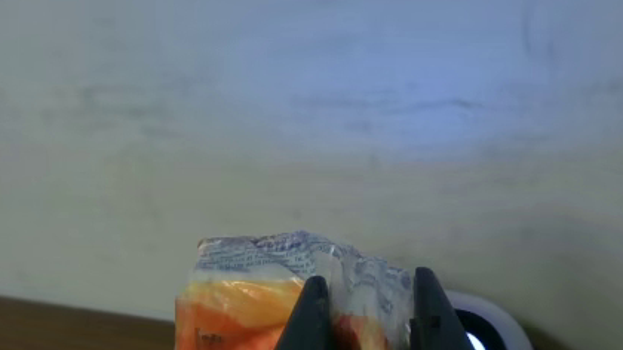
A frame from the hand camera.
Seen from the camera, of the white scanner at (496, 340) and the orange packet at (242, 312) the further one is the white scanner.
In camera coordinates, the spot at (199, 292) has a depth of 4.0 in.
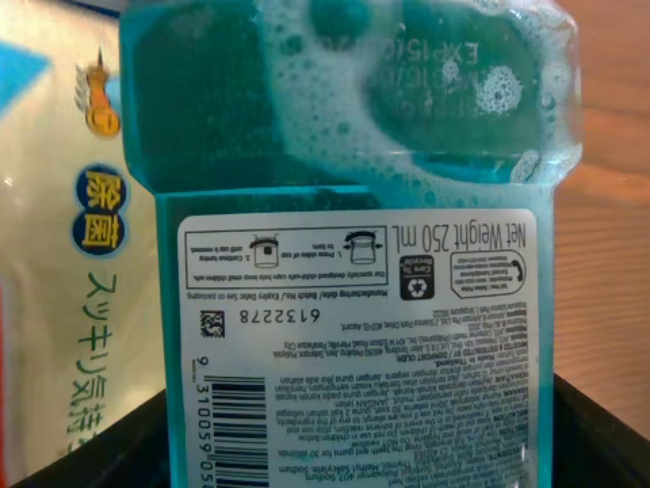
Seen from the camera, of the snack packet at (19, 298) and the teal mouthwash bottle at (359, 271) the further one is the snack packet.
In camera coordinates, the spot at (19, 209) has a depth of 4.8 in.
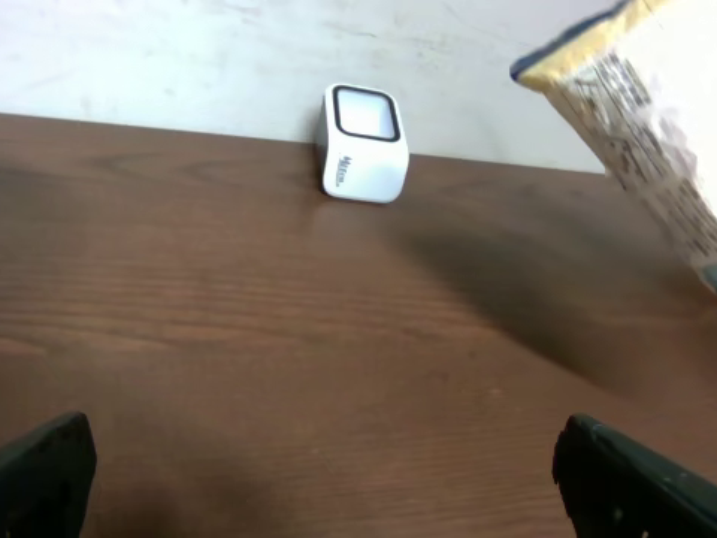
Seen from the camera, of the bag at (677, 150) and the spot at (438, 304) the further one is the spot at (438, 304).
In camera coordinates, the scanner at (363, 144) has a depth of 19.4 in.
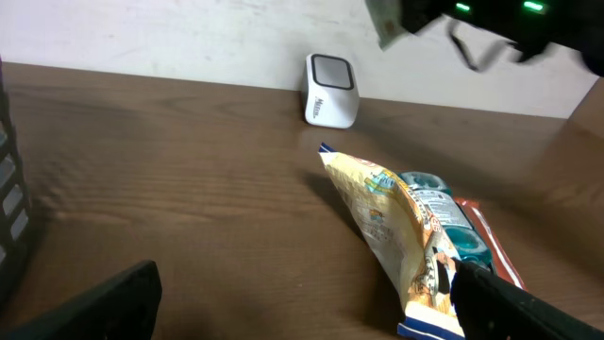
Seen from the camera, of the small white box-shaped scanner at (329, 90) and the spot at (182, 246) the further one is the small white box-shaped scanner at (329, 90).
In camera coordinates, the spot at (440, 32) has a depth of 24.6 in.
